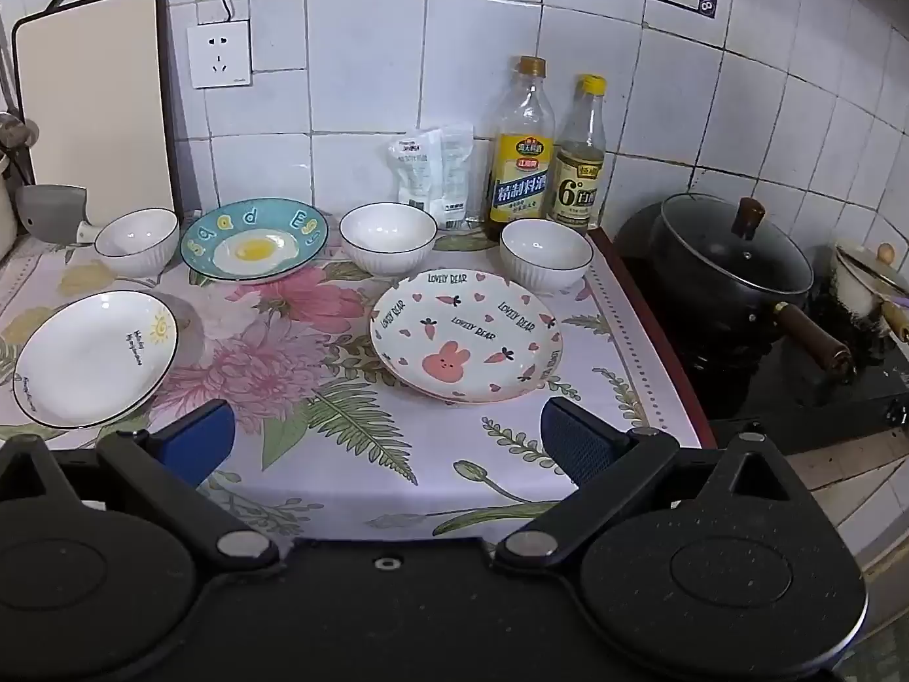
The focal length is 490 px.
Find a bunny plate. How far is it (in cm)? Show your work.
Location: (465, 335)
Edges: (370, 336), (563, 336)
Size in pixels = 563 - 370 = 193 px
Real size: about 20.0 cm
Depth = focal length * real size / size in pixels = 490 * 20.0 / 193 = 50.8 cm
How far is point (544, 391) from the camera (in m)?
0.47
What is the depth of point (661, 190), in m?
0.69
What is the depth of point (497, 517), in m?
0.38
